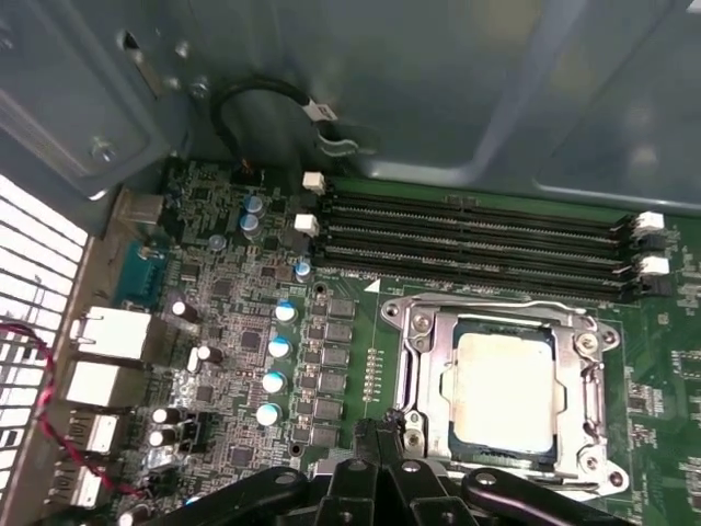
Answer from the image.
How wide do my fingers need to spread to hold the cpu near (x=504, y=388)? (Unit: cm) Leave out the unit. -> 4.5
i need the depth for the board near (x=242, y=330)
(Unit: cm) Leave out the unit. -> 18.7
Need depth of the socket near (x=422, y=330) from the camera. (Unit: cm) Leave out the unit. -> 18.2
